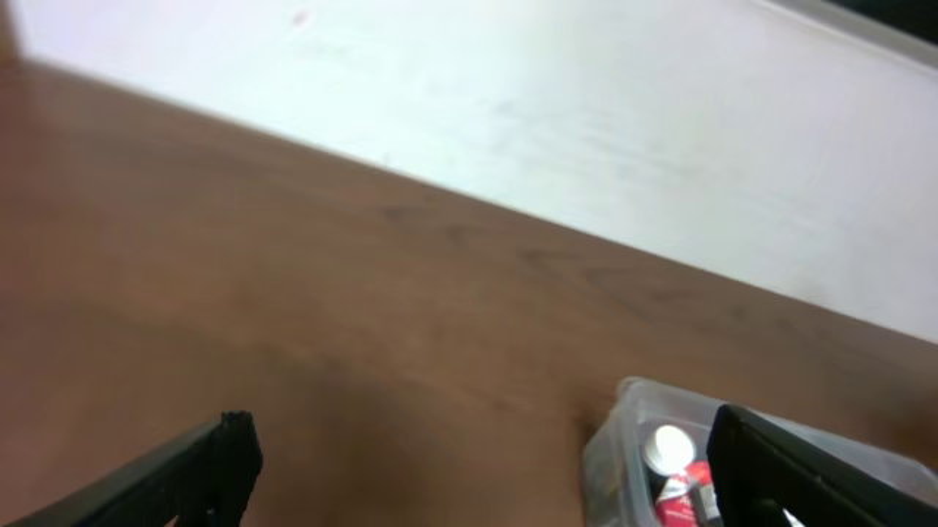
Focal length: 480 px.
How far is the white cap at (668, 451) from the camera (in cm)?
34.6
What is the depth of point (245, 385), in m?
0.394
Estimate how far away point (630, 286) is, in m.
0.670
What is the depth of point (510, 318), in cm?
54.9
